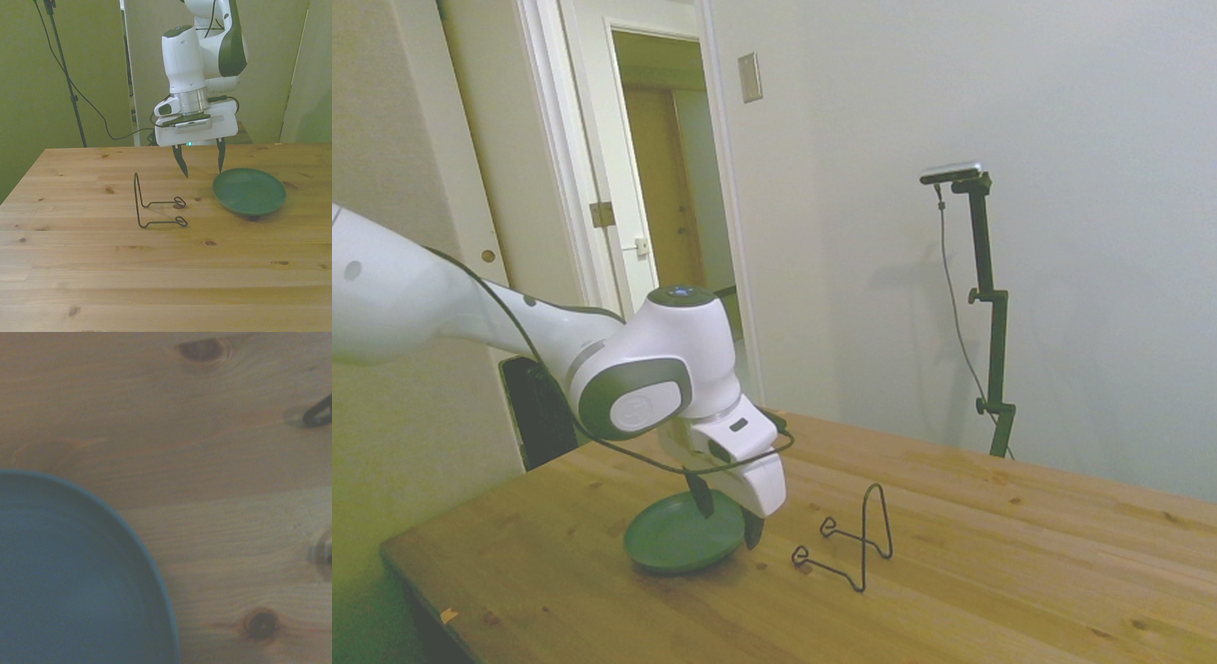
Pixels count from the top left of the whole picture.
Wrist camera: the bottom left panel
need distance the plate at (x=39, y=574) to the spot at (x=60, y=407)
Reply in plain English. The direct distance between the plate at (x=39, y=574) and the spot at (x=60, y=407) works out to 103 mm.
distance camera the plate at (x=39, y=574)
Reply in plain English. In camera coordinates, the plate at (x=39, y=574) has a depth of 234 mm.
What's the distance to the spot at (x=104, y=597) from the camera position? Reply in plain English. The spot at (x=104, y=597) has a depth from the camera of 226 mm.
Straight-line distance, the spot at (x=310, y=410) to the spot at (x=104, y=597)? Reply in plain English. In the real scene, the spot at (x=310, y=410) and the spot at (x=104, y=597) are separated by 149 mm, point to point.
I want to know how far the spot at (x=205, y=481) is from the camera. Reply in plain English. The estimated depth of the spot at (x=205, y=481) from the camera is 235 mm.
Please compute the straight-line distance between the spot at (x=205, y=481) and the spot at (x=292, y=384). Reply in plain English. As the crow flies, the spot at (x=205, y=481) to the spot at (x=292, y=384) is 73 mm.
